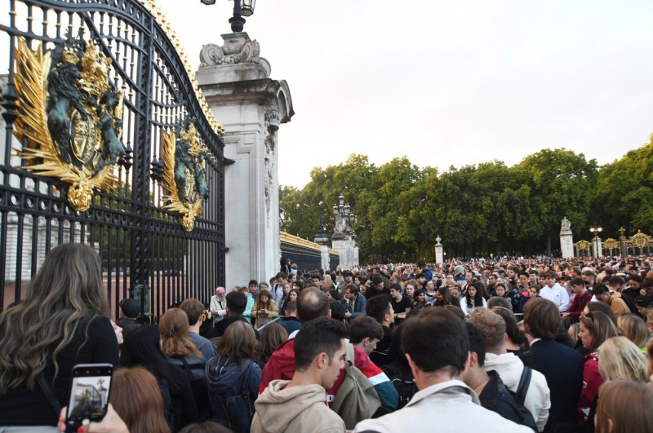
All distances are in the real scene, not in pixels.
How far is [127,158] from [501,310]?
169 inches

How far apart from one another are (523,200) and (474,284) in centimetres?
5114

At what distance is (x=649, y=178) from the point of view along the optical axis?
56.6m

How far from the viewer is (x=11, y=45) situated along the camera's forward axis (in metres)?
4.16

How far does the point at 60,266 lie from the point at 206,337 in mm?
3604

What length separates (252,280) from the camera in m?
9.03

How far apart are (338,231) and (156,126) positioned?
31415 mm

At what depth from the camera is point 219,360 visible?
13.0 feet

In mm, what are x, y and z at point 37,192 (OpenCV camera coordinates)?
(-2489, -204, 4426)

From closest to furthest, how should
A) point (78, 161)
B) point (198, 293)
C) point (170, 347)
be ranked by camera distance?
point (170, 347)
point (78, 161)
point (198, 293)

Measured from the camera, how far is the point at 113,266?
44.3 ft

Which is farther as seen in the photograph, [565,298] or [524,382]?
[565,298]

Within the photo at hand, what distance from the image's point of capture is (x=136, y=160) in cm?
634

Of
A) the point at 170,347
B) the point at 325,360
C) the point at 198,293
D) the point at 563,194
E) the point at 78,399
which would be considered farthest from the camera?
the point at 563,194

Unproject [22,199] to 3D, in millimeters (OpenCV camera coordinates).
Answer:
(-2530, -143, 4270)

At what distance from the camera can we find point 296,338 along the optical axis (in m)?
2.69

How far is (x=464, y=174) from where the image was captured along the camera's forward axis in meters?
58.5

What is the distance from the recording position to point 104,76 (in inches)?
209

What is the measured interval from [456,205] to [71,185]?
5503 centimetres

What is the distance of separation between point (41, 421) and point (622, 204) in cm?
6568

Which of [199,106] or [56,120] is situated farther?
[199,106]

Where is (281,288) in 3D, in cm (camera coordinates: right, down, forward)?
(-84, 133, 949)

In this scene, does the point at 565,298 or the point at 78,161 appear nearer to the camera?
the point at 78,161
